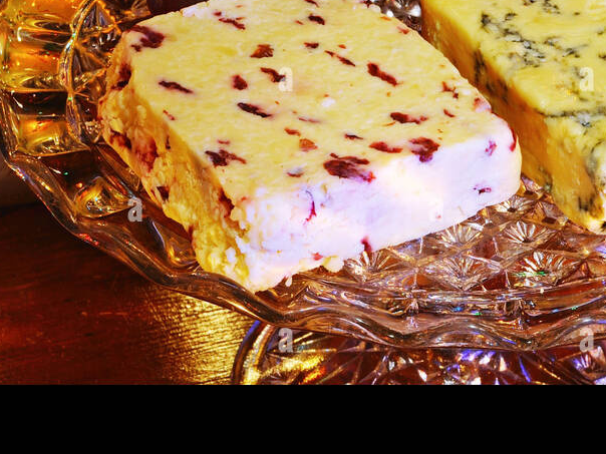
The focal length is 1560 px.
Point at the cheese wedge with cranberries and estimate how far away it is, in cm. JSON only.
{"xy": [299, 130], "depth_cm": 34.6}
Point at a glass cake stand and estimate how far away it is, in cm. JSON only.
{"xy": [512, 244], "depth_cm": 35.7}
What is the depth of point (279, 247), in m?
0.329
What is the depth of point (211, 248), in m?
0.340
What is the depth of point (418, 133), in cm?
34.9
